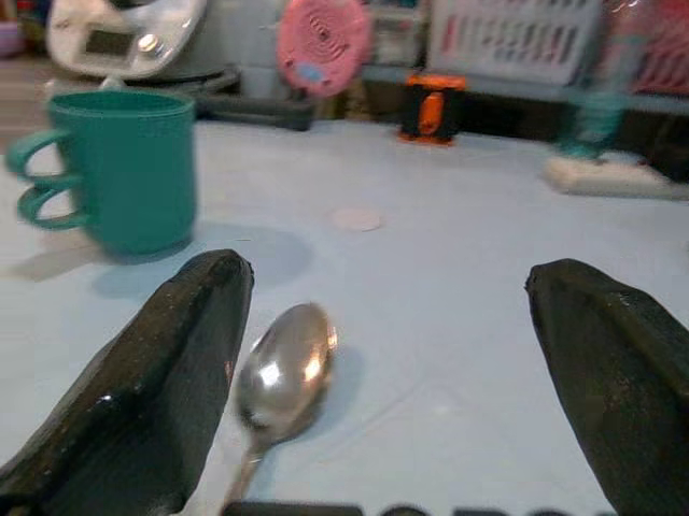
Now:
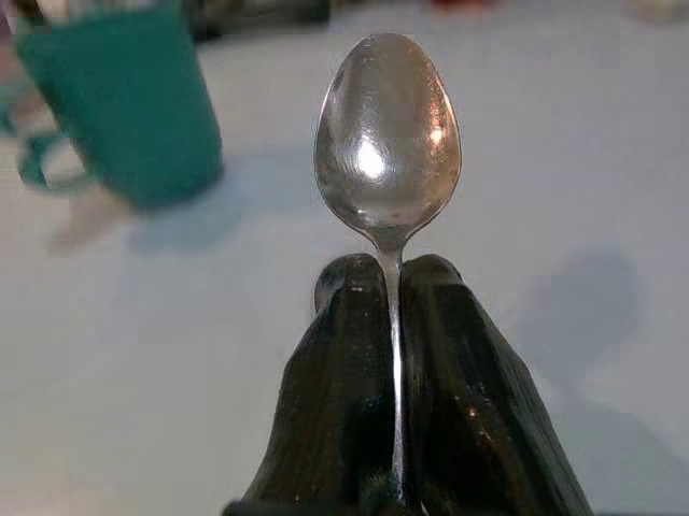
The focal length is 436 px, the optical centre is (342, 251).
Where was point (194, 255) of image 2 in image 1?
hidden
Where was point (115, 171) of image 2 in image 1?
[100, 222]
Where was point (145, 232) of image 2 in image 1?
[111, 278]
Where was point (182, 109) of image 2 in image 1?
[171, 184]
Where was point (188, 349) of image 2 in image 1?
hidden
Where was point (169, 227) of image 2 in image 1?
[133, 277]
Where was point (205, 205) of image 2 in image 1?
[169, 265]
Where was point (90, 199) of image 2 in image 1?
[66, 238]
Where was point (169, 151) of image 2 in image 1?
[151, 214]
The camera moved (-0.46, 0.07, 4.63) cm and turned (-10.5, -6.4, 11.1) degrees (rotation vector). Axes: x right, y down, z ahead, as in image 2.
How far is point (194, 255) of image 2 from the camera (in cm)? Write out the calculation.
Same point in image 1: hidden, so can't triangulate
Depth by eye ≈ 20.8 cm
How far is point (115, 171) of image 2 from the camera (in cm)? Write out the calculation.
Same point in image 1: (100, 222)
Lens distortion: small
Corrected for the turn = (100, 222) rotated by (10.5, 6.4, -11.1) degrees = (148, 186)
Shift in x = 148 - 115 = 33 px
Pixels from centre = 148 - 342 = -194 px
Depth = (focal length × move right - pixels from centre × move ahead) / shift = (436 × (-0.46) - (-194) × 4.63) / 33 = (-200.56 - (-898.22)) / 33 = 697.66 / 33 = 21.1 cm
